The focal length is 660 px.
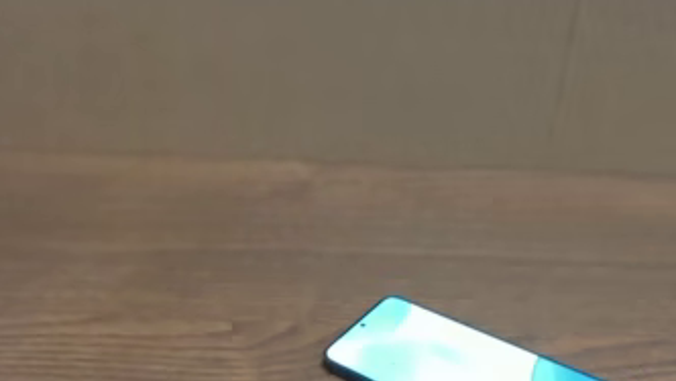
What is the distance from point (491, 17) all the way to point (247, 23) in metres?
0.212

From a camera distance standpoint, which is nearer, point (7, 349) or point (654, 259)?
point (7, 349)

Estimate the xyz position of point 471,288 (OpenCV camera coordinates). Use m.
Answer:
(0.091, 0.067, 0.445)

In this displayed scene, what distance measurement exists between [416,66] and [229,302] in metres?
0.289

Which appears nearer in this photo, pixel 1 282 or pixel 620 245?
pixel 1 282

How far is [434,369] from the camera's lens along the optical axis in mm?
353

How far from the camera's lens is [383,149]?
0.631 metres

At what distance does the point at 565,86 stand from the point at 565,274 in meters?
0.209

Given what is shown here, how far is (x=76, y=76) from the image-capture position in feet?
2.034

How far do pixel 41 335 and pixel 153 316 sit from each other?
2.53 inches

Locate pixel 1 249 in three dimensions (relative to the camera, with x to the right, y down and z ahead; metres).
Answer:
(-0.243, 0.043, 0.483)

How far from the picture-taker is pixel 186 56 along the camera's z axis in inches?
23.90

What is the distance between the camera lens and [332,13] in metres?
0.585

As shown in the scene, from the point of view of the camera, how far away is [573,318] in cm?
41.4

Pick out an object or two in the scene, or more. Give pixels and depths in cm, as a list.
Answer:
- brown wall (320,17): 58.7 cm

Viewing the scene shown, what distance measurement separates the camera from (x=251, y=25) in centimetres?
59.3

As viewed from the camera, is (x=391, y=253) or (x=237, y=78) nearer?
(x=391, y=253)

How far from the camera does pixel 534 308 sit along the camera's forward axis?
423 millimetres
